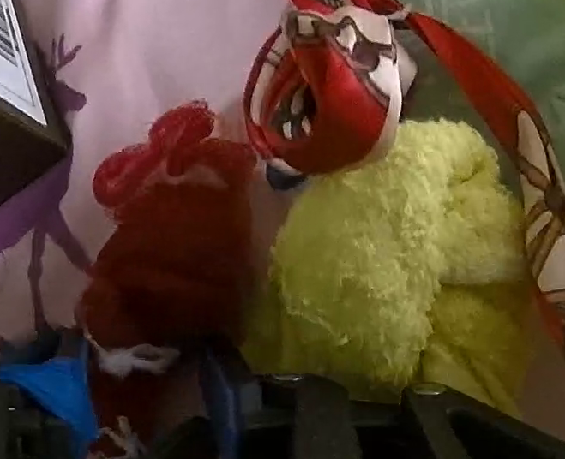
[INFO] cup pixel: Cup not visible
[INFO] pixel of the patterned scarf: 333,96
